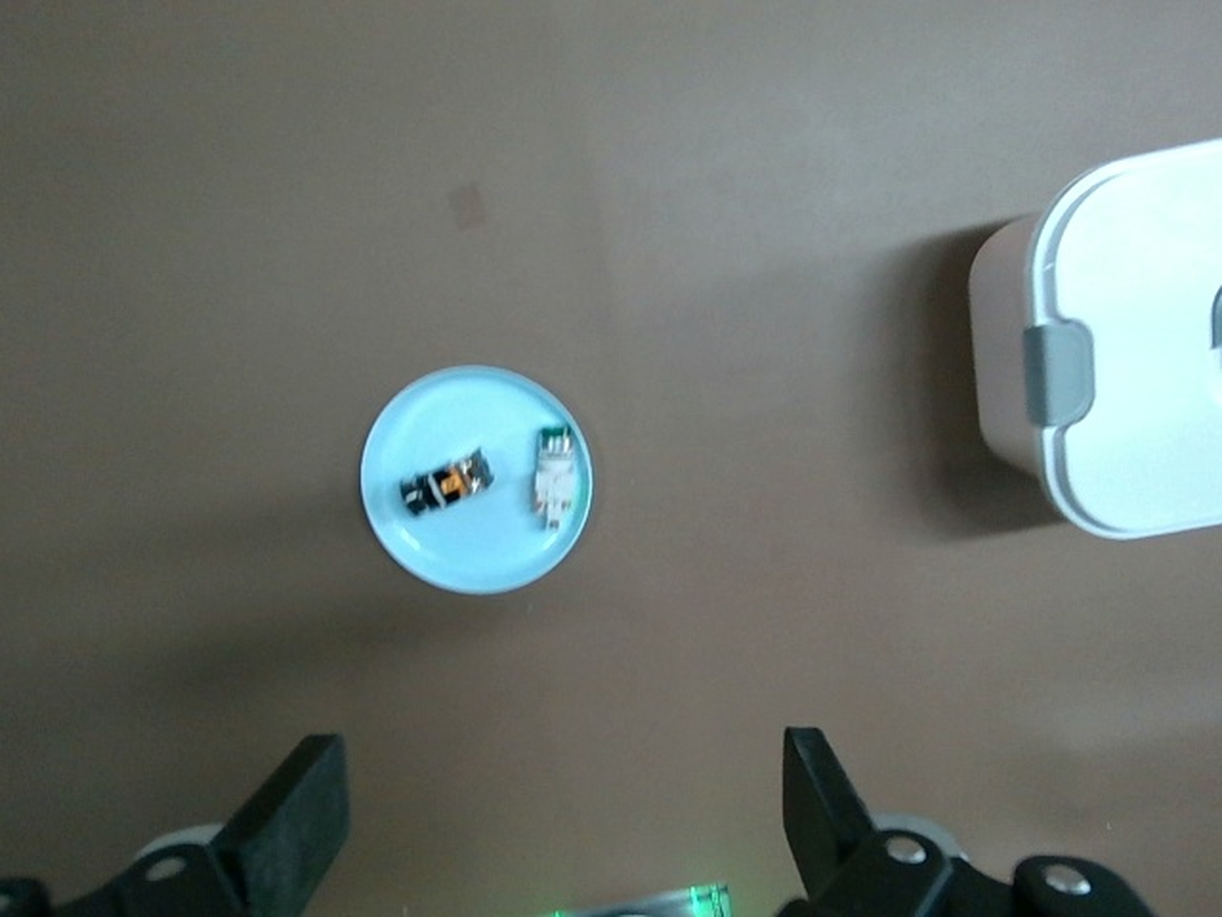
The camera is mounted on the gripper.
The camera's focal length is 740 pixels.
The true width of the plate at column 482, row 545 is 0.187 m.
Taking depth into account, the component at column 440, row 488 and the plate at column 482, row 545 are 0.068 m apart.
